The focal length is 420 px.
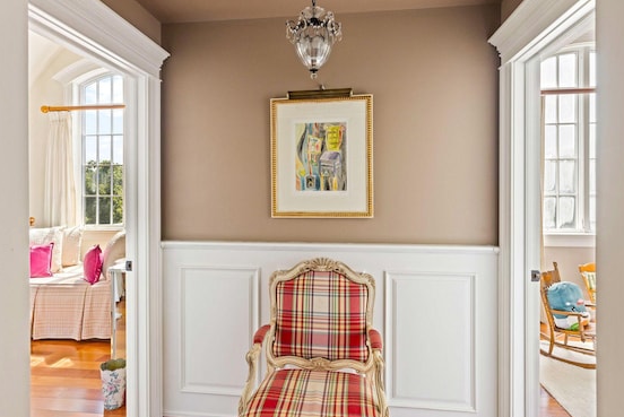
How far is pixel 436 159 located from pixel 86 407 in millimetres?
2827

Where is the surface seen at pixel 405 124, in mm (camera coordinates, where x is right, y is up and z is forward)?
(564, 507, 2529)

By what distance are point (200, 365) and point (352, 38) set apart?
2.27 m

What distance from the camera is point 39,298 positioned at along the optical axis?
159 inches

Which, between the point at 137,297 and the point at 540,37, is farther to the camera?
the point at 137,297

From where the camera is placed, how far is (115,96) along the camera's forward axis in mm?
5134

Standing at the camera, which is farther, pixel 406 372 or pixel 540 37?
pixel 406 372

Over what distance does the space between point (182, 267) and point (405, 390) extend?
1580mm

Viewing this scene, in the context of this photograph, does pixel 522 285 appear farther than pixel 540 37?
Yes

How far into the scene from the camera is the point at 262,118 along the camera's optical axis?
2.63 m

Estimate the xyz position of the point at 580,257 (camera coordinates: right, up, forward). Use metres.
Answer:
(2.94, -0.53, 4.63)

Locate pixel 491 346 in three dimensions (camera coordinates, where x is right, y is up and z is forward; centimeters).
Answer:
(105, -81, 248)

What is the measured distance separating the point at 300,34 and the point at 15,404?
5.48ft

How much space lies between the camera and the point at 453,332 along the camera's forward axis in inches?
98.4

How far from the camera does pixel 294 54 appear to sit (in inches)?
102

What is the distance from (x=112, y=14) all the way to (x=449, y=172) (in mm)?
2010

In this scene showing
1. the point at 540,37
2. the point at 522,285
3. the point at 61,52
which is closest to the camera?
the point at 540,37

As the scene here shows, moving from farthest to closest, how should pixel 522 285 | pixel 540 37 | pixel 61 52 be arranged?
pixel 61 52, pixel 522 285, pixel 540 37

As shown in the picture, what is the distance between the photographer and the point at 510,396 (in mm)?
2348

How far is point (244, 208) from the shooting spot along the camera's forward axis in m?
2.66

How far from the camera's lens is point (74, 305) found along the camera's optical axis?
13.3 feet

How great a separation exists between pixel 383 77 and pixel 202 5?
115 cm

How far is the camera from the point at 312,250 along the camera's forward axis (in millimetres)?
2569
